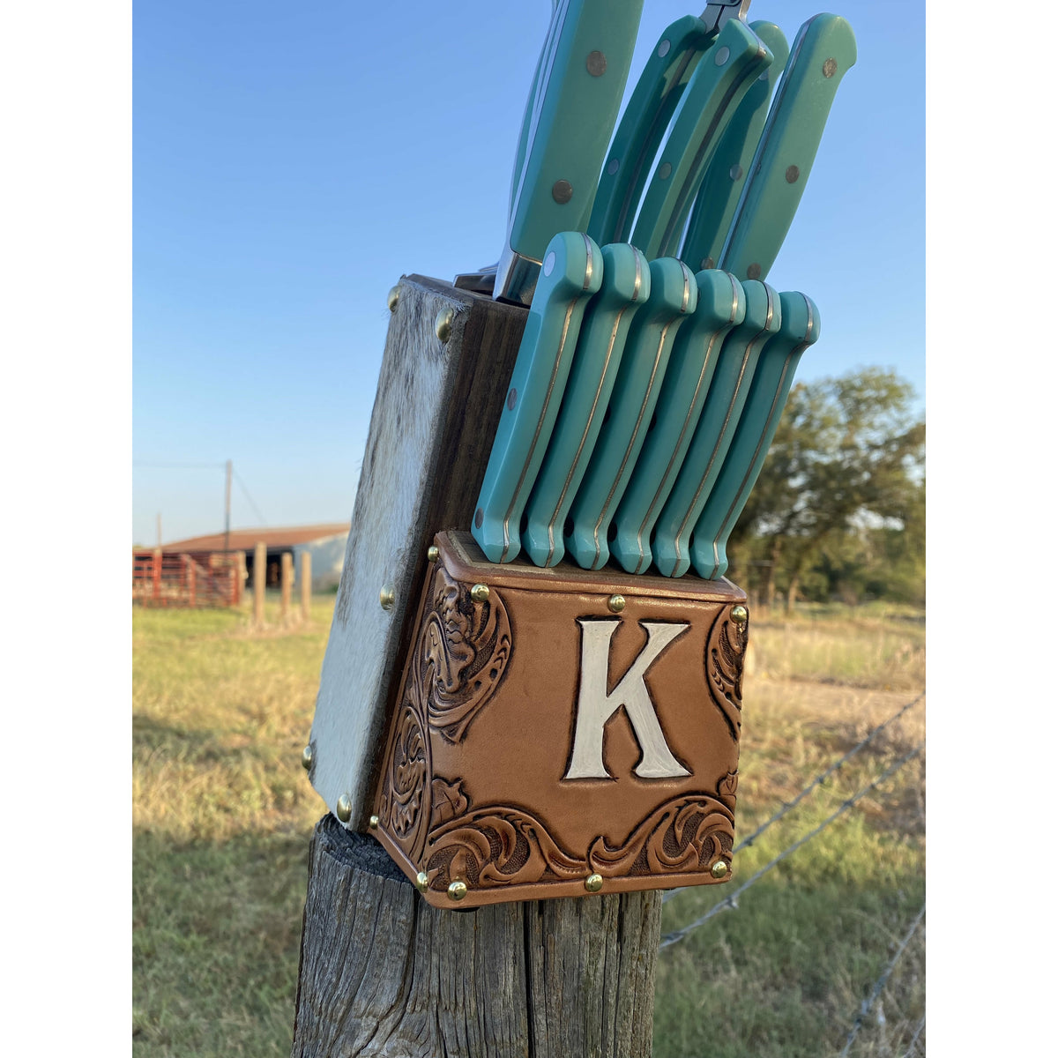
From where this photo was taken, how far away is the cowhide covered knife block seen at (x=512, y=661)? Close to 17.3 inches.
